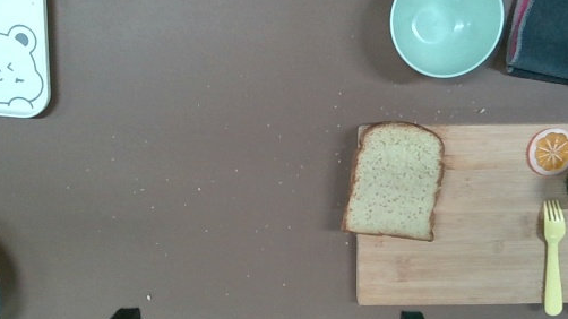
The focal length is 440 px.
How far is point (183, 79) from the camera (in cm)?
53.4
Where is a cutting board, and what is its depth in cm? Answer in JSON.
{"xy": [485, 253], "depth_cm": 55.9}
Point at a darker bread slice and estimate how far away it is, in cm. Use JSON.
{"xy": [397, 171], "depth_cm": 51.9}
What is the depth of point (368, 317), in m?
0.60
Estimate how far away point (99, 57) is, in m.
0.53
